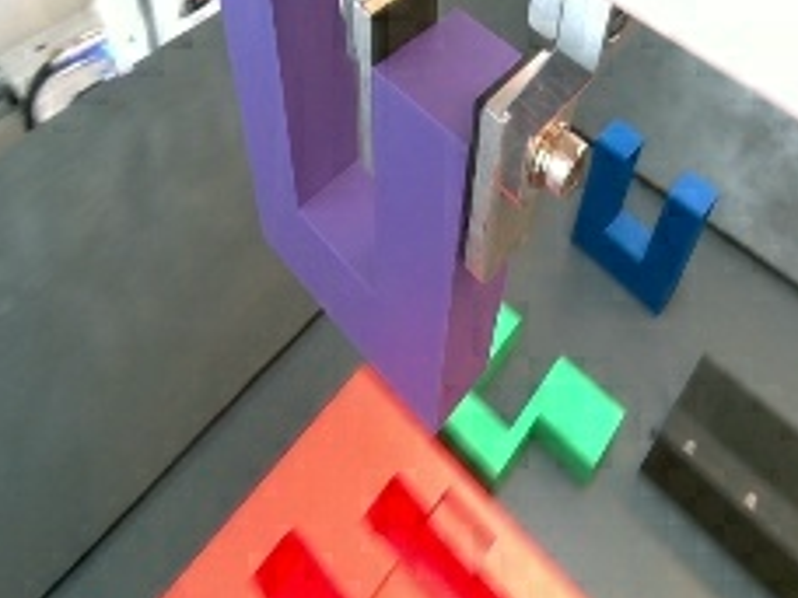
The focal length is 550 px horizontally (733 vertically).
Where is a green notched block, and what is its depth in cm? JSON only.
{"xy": [572, 414], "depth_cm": 42.6}
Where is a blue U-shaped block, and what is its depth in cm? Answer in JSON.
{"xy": [649, 264], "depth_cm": 48.8}
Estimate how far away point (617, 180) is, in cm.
47.7
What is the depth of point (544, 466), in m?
0.437
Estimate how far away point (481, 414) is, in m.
0.427
